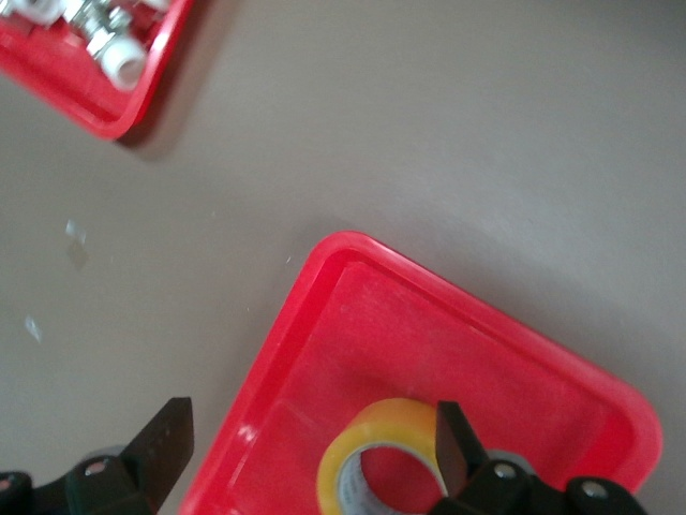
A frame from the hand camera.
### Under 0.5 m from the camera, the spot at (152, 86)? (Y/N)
Y.

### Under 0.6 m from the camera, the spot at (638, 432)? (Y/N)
Y.

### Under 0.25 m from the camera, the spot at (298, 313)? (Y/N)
N.

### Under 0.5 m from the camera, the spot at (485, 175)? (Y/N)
Y.

